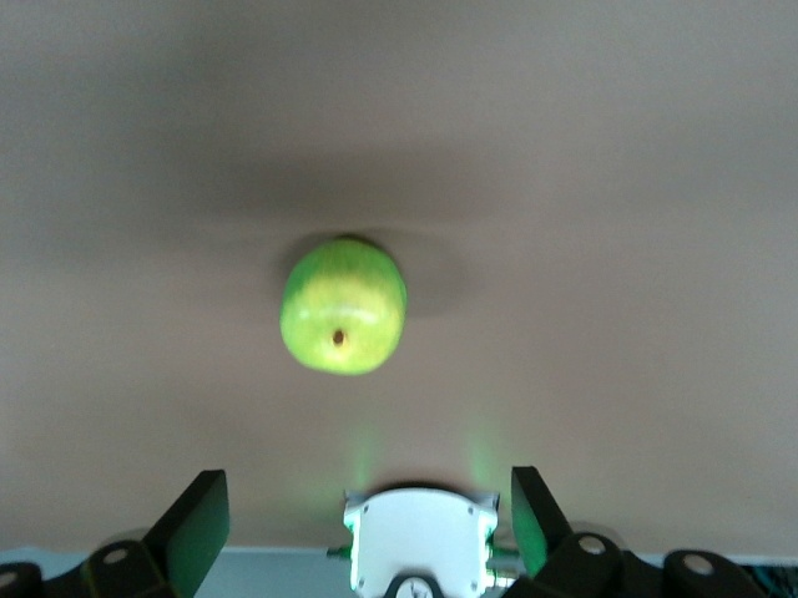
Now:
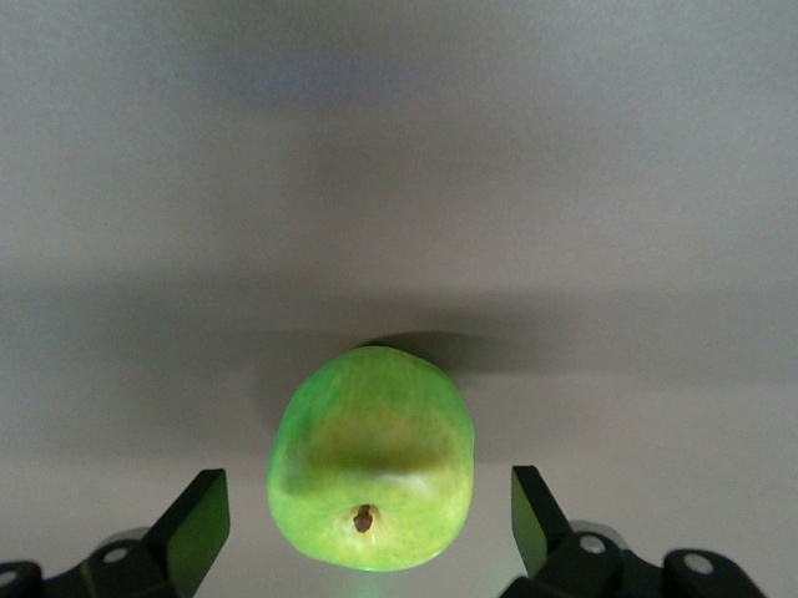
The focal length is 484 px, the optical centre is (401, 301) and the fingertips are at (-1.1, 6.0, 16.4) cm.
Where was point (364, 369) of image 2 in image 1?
[332, 251]
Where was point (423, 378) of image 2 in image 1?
[368, 255]
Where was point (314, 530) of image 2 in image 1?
[310, 346]
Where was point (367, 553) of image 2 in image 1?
[342, 359]
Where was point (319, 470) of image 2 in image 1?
[309, 310]
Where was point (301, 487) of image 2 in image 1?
[299, 321]
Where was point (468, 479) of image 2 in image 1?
[397, 311]
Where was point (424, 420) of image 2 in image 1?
[368, 277]
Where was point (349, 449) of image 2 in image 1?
[325, 296]
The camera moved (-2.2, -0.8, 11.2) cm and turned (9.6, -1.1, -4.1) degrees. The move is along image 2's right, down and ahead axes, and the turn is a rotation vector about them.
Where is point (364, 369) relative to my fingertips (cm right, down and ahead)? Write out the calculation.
Same point in image 1: (332, 251)
Lens distortion: small
Without the rotation = (332, 251) rotated by (-9.6, 1.1, 4.1) degrees = (343, 328)
Parallax in y = 328 - 369 = -41 px
Pixels from centre = 328 - 301 = 27 px
Depth = (focal length * move down - pixels from centre * move ahead) / parallax = (484 * (-0.8) - 27 * 11.2) / (-41) = (-387.2 - 302.4) / (-41) = -689.6 / (-41) = 16.8 cm
Right of the camera = (x - centre x) * depth / focal length = (364 - 401) * 16.8 / 484 = -1.3 cm
Down from the camera = (y - centre y) * depth / focal length = (369 - 301) * 16.8 / 484 = 2.4 cm
Offset = (right, down, depth) - fingertips = (-1.3, 2.4, 16.8) - (-1.1, 6.0, 16.4) = (-0.2, -3.6, 0.4) cm
Is that point where the fingertips would close? no
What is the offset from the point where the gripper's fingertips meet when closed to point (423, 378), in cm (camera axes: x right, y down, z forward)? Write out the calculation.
Same point in image 1: (368, 255)
Lens distortion: small
Without the rotation = (368, 255) rotated by (-9.6, 1.1, 4.1) degrees = (378, 334)
Parallax in x = 378 - 423 = -45 px
Pixels from centre = 378 - 401 = -23 px
Depth = (focal length * move right - pixels from centre * move ahead) / parallax = (484 * (-2.2) - (-23) * 11.2) / (-45) = (-1064.8 - (-257.6)) / (-45) = -807.2 / (-45) = 17.9 cm
Right of the camera = (x - centre x) * depth / focal length = (423 - 401) * 17.9 / 484 = 0.8 cm
Down from the camera = (y - centre y) * depth / focal length = (378 - 301) * 17.9 / 484 = 2.8 cm
Offset = (right, down, depth) - fingertips = (0.8, 2.8, 17.9) - (-1.1, 6.0, 16.4) = (1.9, -3.2, 1.5) cm
Is that point where the fingertips would close? no
